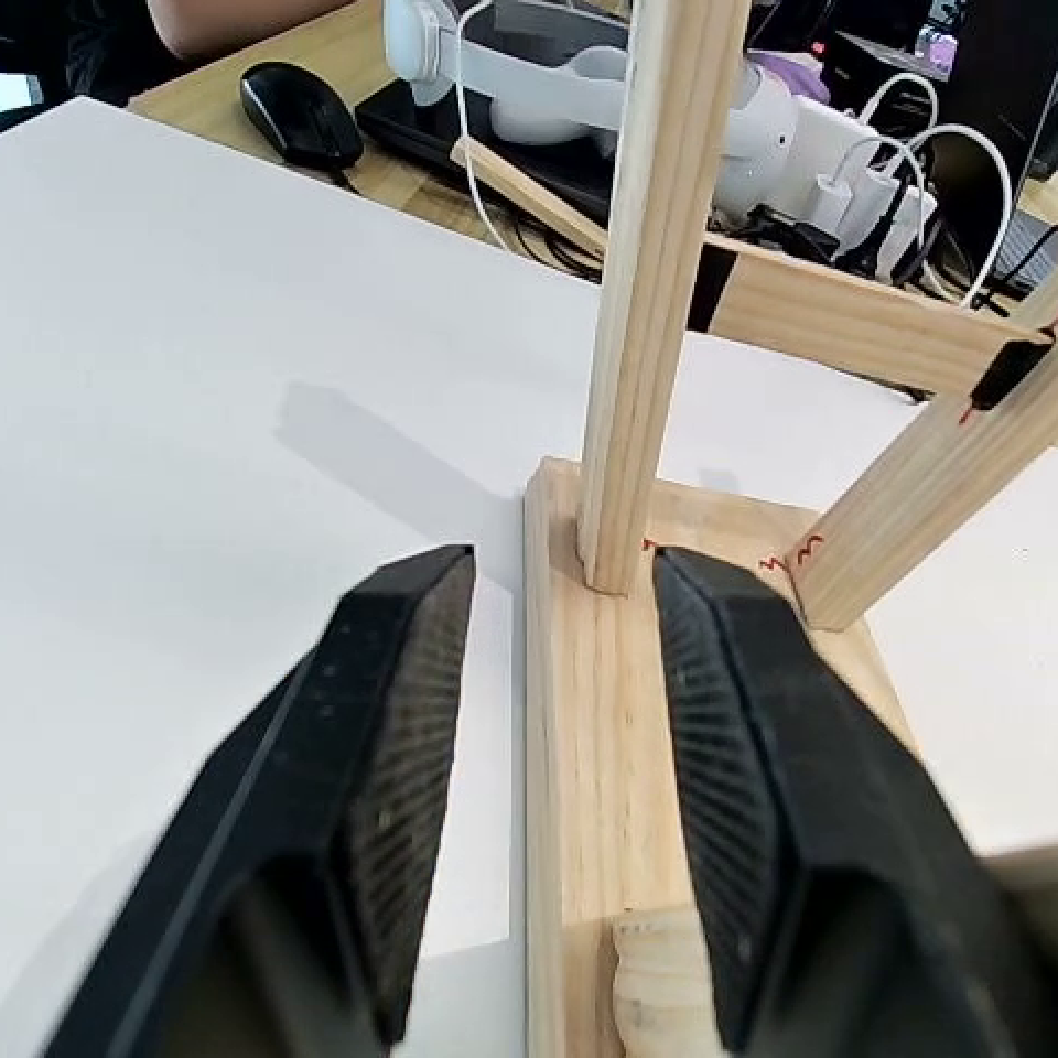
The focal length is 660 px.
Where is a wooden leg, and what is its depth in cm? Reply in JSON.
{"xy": [686, 42], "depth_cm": 13.3}
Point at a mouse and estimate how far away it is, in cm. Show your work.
Position in the image: (294, 109)
Edges: (258, 64), (344, 168)
Span in pixels = sqrt((344 - 258)^2 + (168 - 64)^2) = 135 px
Real span: about 9.1 cm
Depth = focal length * real span / span in pixels = 660 * 9.1 / 135 = 44.5 cm
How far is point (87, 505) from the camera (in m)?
0.230
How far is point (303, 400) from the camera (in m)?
0.293
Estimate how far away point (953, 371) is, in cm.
19.7
